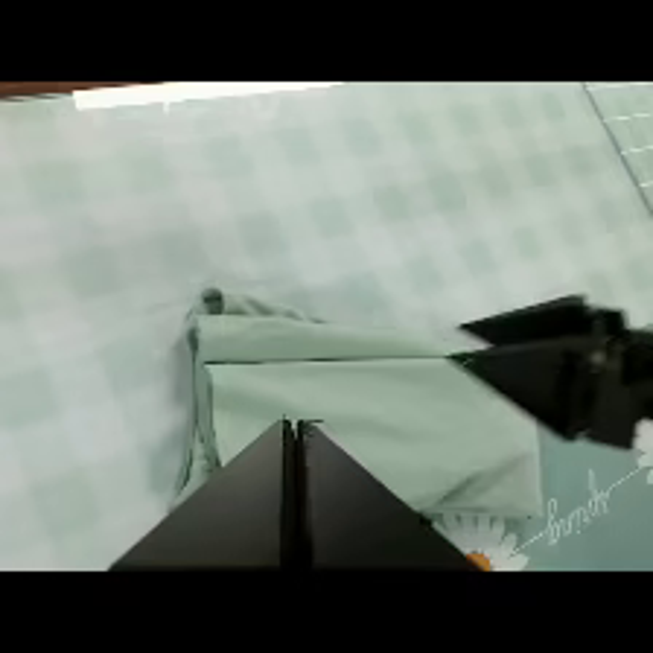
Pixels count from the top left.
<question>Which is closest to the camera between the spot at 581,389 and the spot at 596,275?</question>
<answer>Closer: the spot at 581,389</answer>
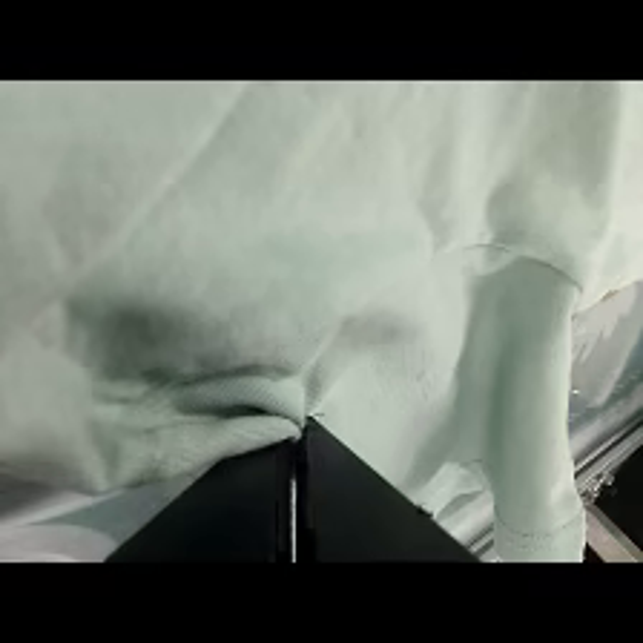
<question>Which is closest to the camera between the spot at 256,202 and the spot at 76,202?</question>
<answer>Closer: the spot at 76,202</answer>
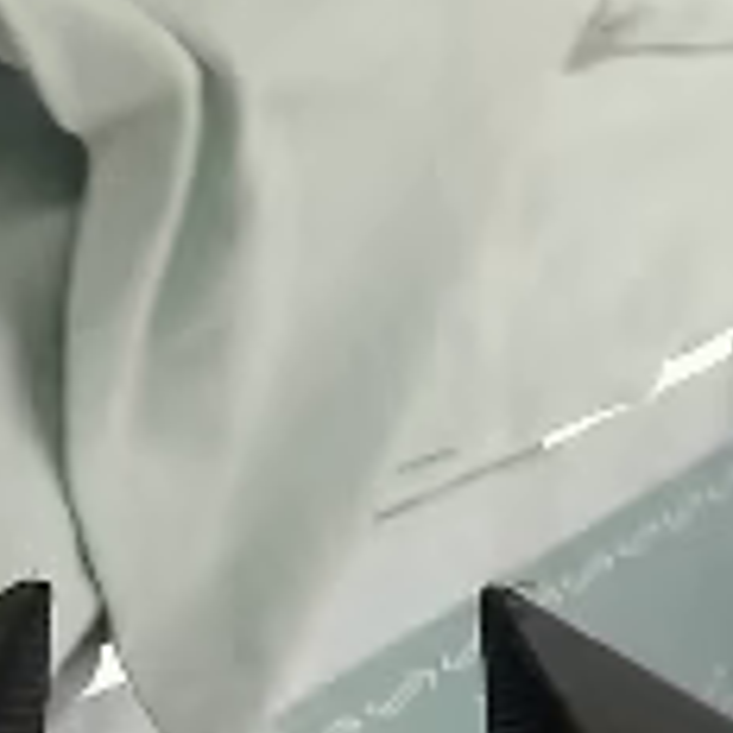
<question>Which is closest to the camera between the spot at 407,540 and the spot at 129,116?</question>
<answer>Closer: the spot at 129,116</answer>
